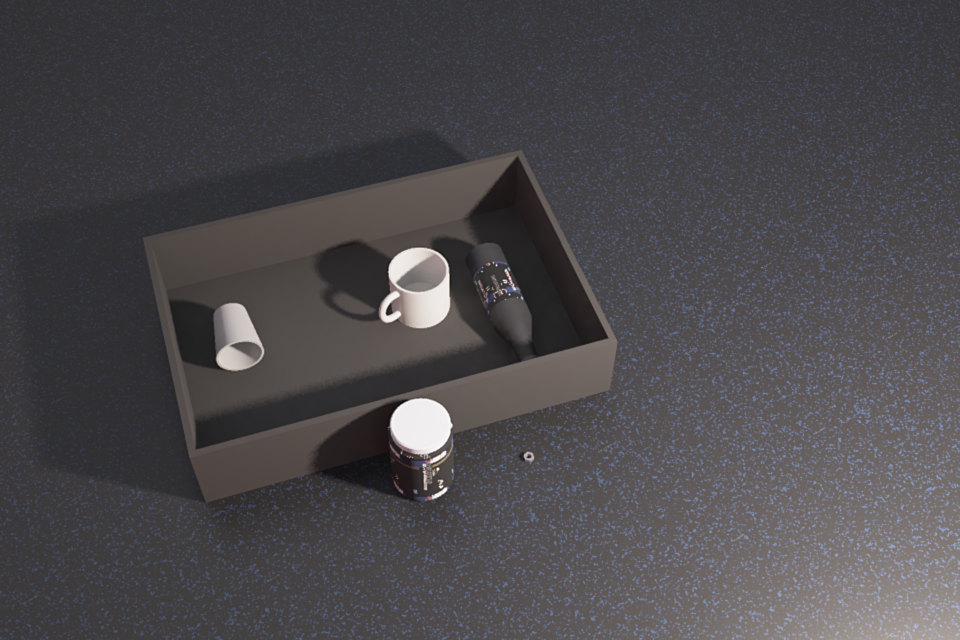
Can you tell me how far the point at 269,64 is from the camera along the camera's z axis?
2.18 metres

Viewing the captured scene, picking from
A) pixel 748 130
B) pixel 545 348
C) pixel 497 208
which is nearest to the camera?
pixel 545 348

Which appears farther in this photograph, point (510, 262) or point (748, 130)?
point (748, 130)

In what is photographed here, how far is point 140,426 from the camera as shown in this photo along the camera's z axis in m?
1.70

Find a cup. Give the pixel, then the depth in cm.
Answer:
(235, 338), 170.3 cm

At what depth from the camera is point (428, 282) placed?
1.85 m

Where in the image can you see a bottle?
(502, 298)

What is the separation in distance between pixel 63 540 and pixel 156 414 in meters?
0.22

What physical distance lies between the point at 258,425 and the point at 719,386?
0.68 m

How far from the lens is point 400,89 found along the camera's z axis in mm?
2137

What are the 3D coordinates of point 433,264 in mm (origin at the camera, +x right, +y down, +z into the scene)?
(-72, -85, 1809)

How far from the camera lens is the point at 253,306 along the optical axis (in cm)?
182.6

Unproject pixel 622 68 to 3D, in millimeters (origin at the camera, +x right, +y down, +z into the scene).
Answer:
(264, -465, 2176)

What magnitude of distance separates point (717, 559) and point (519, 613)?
27.8 centimetres

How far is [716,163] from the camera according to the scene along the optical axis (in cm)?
202.8

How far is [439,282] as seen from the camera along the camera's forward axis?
1.83 metres

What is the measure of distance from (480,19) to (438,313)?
0.74m

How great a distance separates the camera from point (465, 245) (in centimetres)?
190.5
